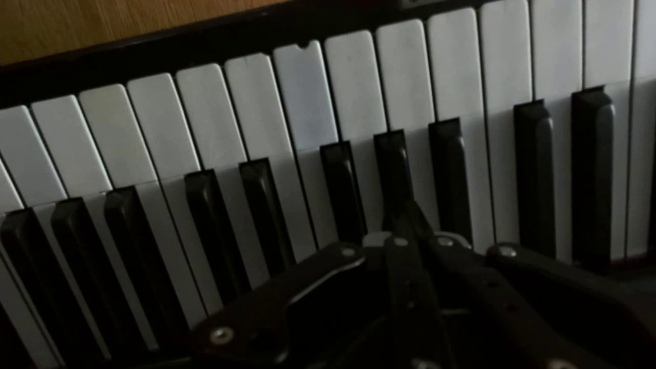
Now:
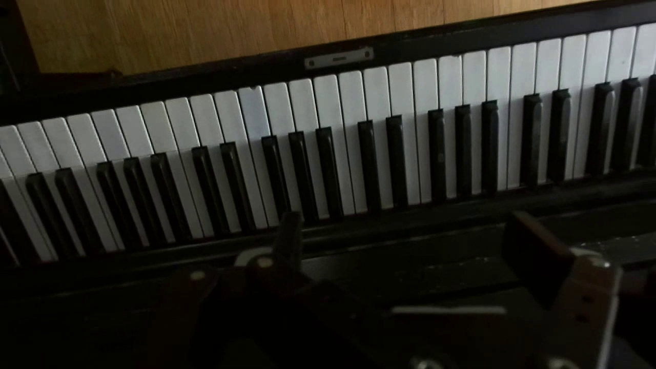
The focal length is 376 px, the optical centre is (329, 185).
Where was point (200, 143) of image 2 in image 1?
[200, 164]
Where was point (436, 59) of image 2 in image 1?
out of view
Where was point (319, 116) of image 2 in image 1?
[437, 97]
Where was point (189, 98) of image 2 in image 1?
[176, 74]
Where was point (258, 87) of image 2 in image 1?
[314, 43]
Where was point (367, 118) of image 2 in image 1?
[533, 95]
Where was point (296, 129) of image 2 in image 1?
[390, 126]
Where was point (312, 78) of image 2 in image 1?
[425, 17]
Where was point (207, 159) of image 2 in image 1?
[215, 194]
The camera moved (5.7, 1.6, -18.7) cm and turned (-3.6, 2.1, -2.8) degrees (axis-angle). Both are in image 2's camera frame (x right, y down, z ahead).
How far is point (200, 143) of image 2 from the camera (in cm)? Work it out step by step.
Match in image 1: (200, 164)
Lens distortion: small
With the camera's turn undone = (200, 164) rotated by (3.6, -2.1, 2.8) degrees = (185, 133)
Shift in x = 185 - 200 = -15 px
Pixels from centre = 185 - 329 = -144 px
Depth = (focal length · move right - pixels from centre · move ahead) / shift = (376 · 5.7 - (-144) · (-18.7)) / (-15) = (2143.2 - 2692.8) / (-15) = -549.6 / (-15) = 36.6 cm
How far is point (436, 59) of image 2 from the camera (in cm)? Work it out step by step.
Match in image 1: out of view, so can't triangulate
Depth by eye ≈ 35.3 cm
